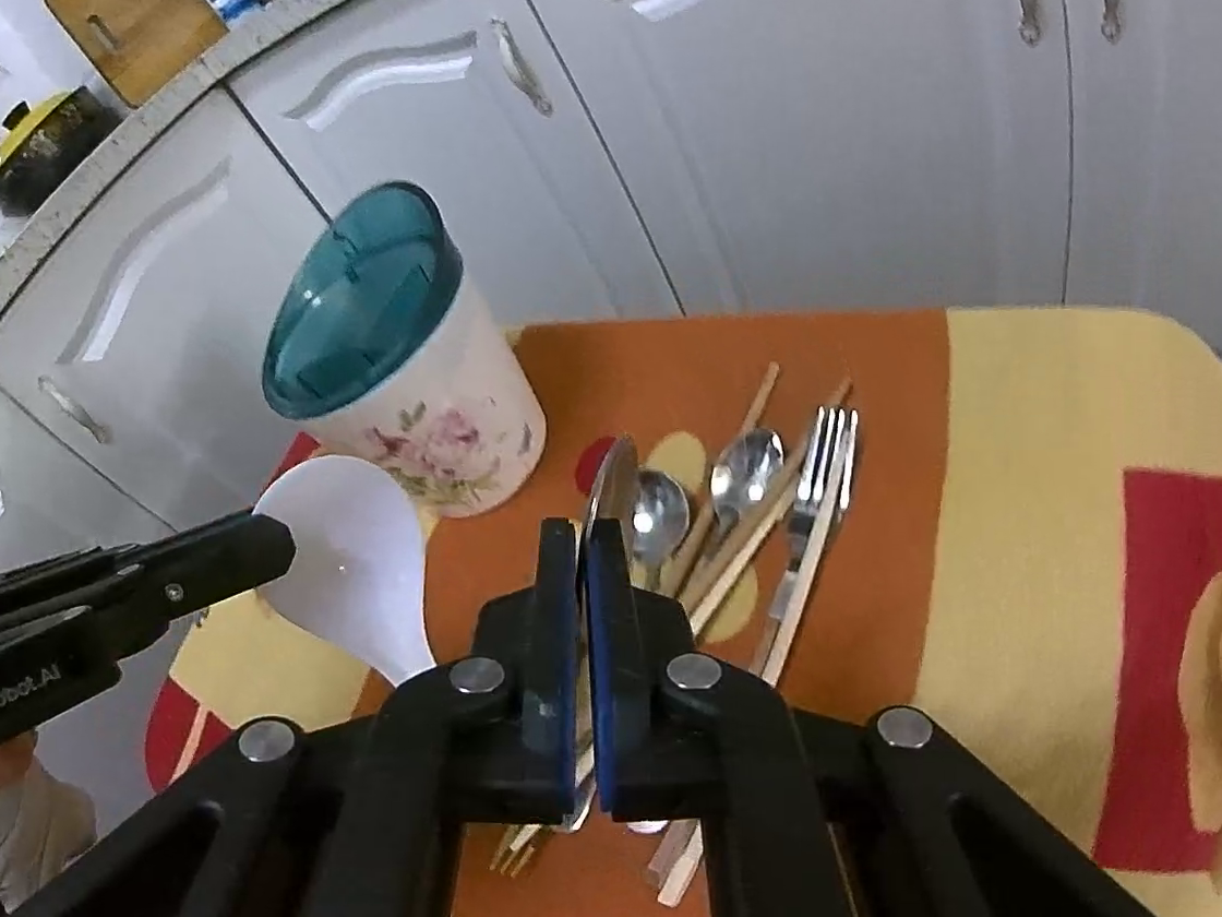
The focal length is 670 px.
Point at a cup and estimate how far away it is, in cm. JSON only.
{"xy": [390, 359], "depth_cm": 27.3}
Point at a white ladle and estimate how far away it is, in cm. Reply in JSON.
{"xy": [352, 582], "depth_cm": 19.5}
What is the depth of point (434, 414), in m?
0.297
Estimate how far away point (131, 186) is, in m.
0.646
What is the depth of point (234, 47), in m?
0.653
